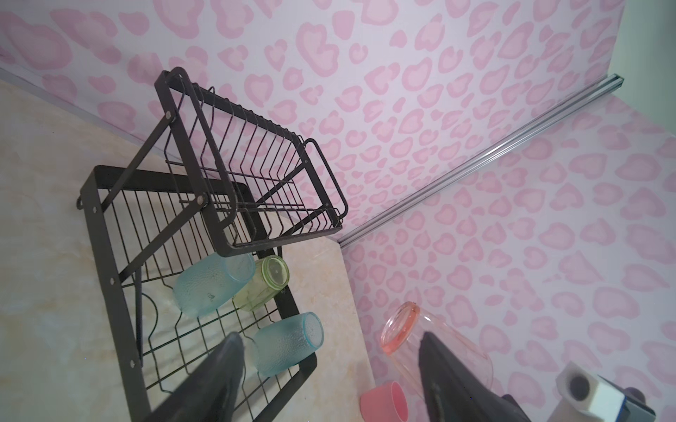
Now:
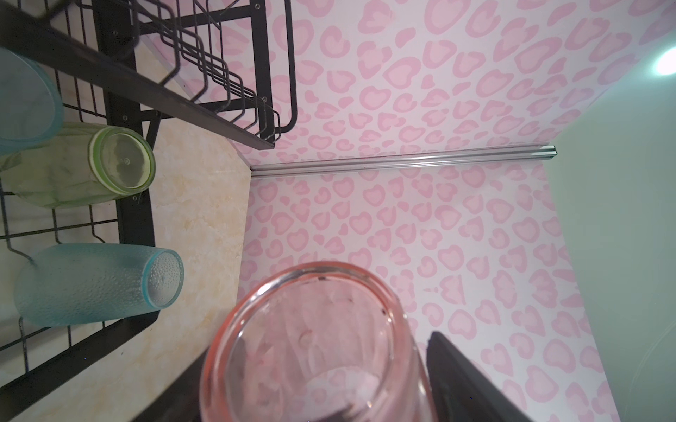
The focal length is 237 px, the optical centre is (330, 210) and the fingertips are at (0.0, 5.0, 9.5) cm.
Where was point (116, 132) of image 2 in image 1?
[268, 259]
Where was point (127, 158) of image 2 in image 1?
[275, 270]
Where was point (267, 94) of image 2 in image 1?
[327, 200]
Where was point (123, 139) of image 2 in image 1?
[271, 261]
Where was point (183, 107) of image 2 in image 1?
[291, 239]
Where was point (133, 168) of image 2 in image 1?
[279, 274]
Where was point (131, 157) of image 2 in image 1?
[277, 268]
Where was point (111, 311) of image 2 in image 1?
[295, 355]
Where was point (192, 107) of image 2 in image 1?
[295, 237]
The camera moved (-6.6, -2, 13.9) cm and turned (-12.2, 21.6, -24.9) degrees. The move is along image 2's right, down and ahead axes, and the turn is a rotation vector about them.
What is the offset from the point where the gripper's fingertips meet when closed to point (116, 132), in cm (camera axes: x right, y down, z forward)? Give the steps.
Same point in image 1: (268, 259)
Lens distortion: small, but non-square pixels can throw off triangulation
Depth ≈ 22.3 cm
Right of the camera ≈ -20.2 cm
Down from the camera ≈ -6.9 cm
From the fingertips = (right, down, depth) − fingertips = (-20.2, -6.9, 22.3) − (0.0, 5.0, 9.5) = (-20.2, -11.9, 12.8) cm
Between the fingers? no
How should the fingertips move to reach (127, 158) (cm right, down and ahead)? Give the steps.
Same point in image 1: (275, 270)
Lens distortion: small, but non-square pixels can throw off triangulation
Depth ≈ 23.6 cm
Right of the camera ≈ -20.2 cm
Down from the camera ≈ -4.9 cm
From the fingertips = (right, down, depth) − fingertips = (-20.2, -4.9, 23.6) − (0.0, 5.0, 9.5) = (-20.2, -9.9, 14.1) cm
Between the fingers? no
